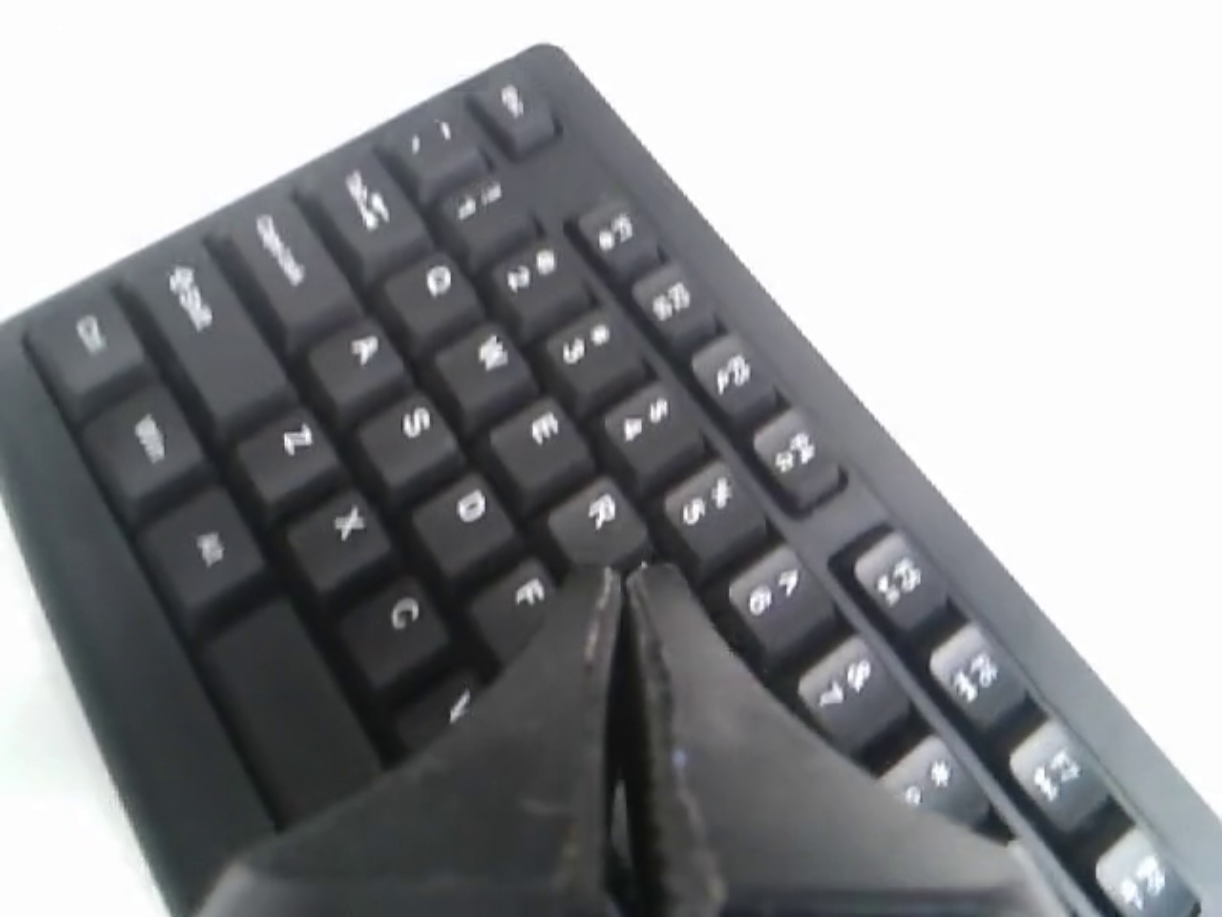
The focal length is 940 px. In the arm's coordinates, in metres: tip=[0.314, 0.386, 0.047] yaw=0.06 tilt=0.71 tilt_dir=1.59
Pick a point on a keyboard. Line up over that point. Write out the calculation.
Keyboard: at (319, 440)
Spot straight below the gripper: (604, 705)
Offset right in the picture ≈ -0.052 m
Offset up in the picture ≈ 0.045 m
Picture right, in the arm's axes = (cos(yaw), sin(yaw)) = (cos(0.06), sin(0.06)) = (0.998, 0.060)
Picture up, in the arm's axes = (-sin(yaw), cos(yaw)) = (-0.060, 0.998)
Move = offset right * picture right + offset up * picture up = -0.052 * (0.998, 0.060) + 0.045 * (-0.060, 0.998) = (-0.055, 0.042) m
New position = tip + move = (0.314, 0.386) + (-0.055, 0.042) = (0.259, 0.428) m
Distance to move = sqrt((-0.055)^2 + 0.042^2) = 0.069 m
Lined up before the move (within 0.02 m)? 0.069 >= 0.02, so no
